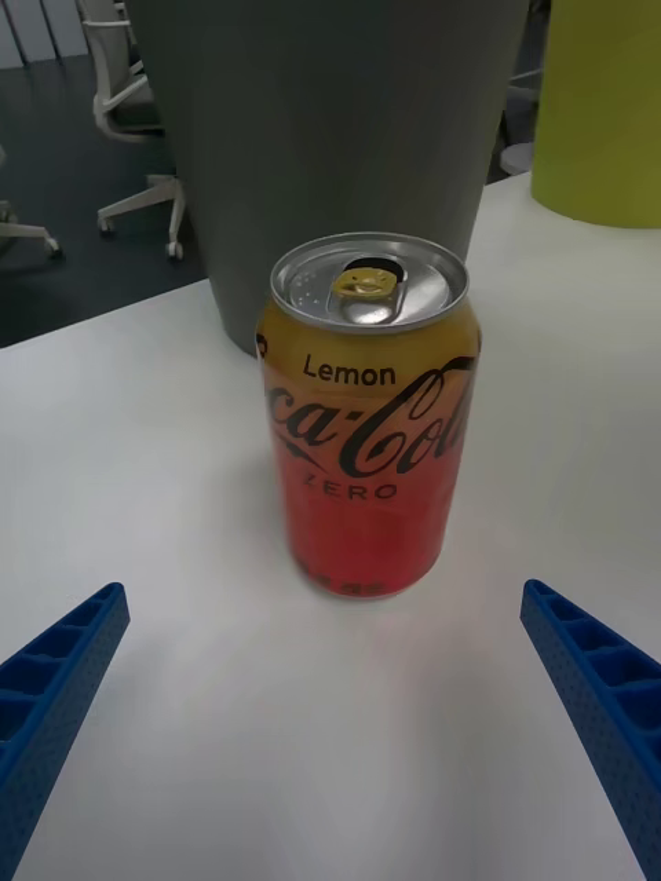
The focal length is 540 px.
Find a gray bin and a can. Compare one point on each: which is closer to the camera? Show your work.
Gray bin: at (332, 124), depth ≈ 21.6 cm
Can: at (369, 428), depth ≈ 14.1 cm
Compare the depths: 14.1 < 21.6
Answer: can
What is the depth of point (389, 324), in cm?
13.0
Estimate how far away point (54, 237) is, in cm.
221.2
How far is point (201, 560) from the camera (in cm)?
22.5
